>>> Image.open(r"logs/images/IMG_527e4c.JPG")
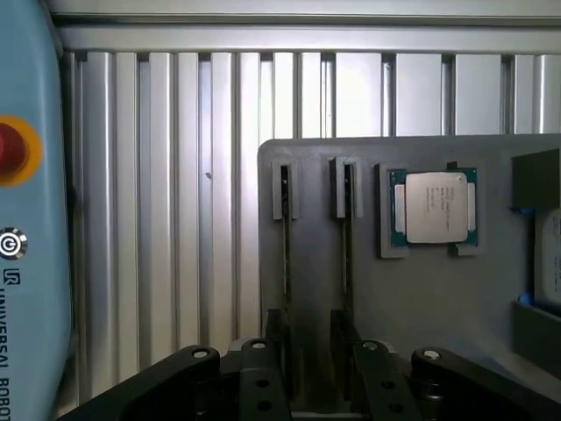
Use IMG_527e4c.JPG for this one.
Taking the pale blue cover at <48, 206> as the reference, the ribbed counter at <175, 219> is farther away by 4.3 centimetres.
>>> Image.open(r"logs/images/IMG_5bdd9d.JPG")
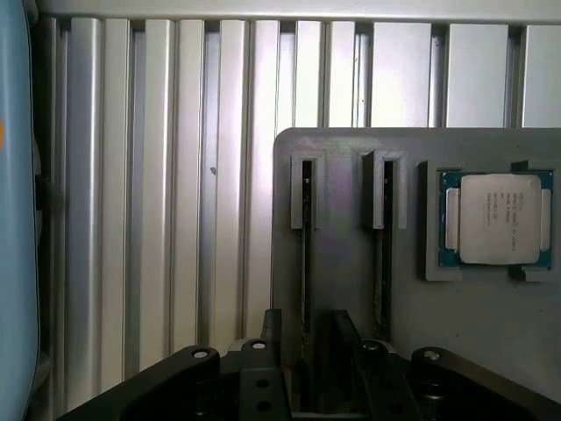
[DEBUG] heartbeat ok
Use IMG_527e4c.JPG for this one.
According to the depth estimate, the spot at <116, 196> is 22.6 centimetres from the camera.
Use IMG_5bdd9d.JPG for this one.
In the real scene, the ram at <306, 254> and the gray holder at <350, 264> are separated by 2.4 centimetres, point to point.
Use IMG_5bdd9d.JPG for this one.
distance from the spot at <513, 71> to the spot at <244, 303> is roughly 19.0 centimetres
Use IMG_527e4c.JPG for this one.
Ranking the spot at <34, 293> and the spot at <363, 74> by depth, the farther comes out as the spot at <363, 74>.
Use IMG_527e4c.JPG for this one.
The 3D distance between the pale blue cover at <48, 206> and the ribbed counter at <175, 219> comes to 7.2 centimetres.
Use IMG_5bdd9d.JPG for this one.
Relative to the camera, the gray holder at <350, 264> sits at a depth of 17.5 centimetres.
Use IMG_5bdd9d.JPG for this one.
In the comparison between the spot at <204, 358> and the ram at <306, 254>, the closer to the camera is the spot at <204, 358>.
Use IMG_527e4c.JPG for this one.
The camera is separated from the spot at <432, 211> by 20.5 centimetres.
